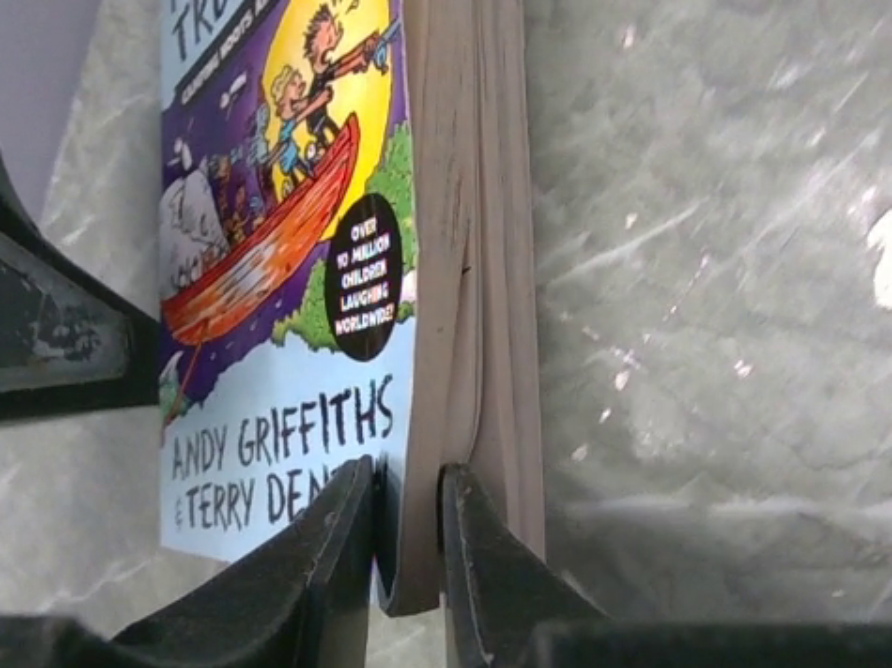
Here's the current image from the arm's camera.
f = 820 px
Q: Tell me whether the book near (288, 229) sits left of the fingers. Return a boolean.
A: True
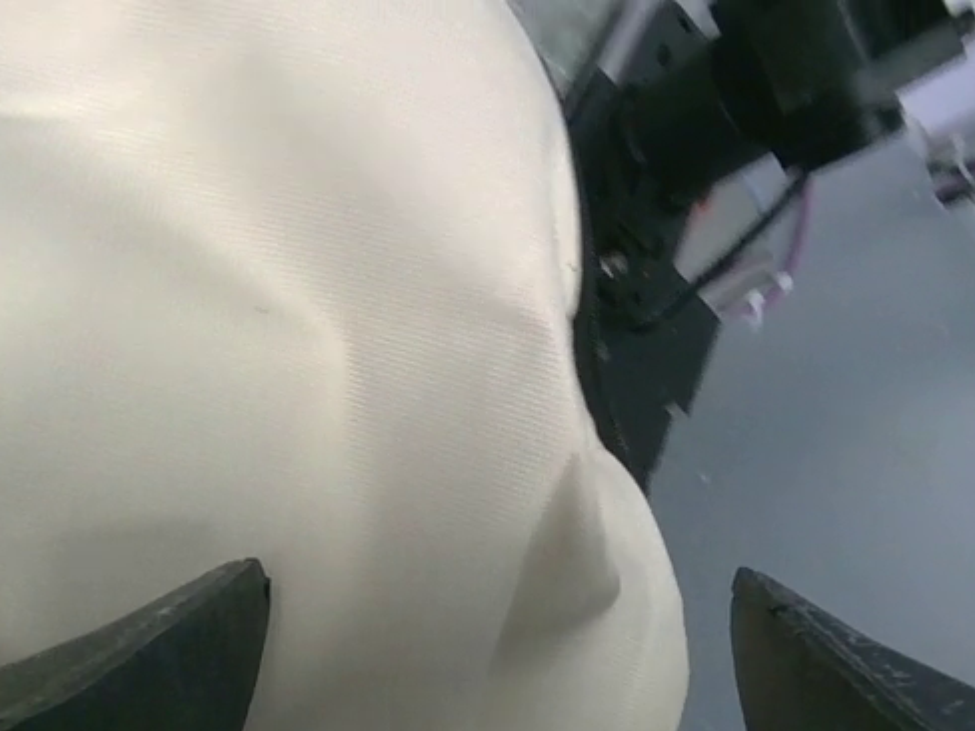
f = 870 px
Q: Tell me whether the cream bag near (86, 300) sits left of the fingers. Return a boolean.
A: True
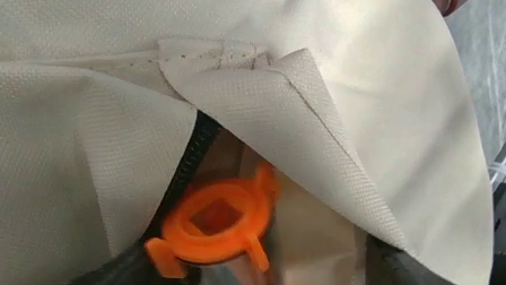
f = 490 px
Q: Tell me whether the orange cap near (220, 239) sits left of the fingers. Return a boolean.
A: True
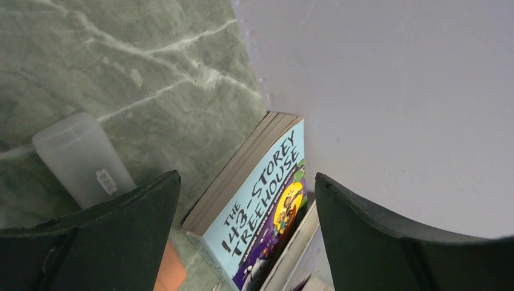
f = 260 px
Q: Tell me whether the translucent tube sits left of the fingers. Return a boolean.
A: True
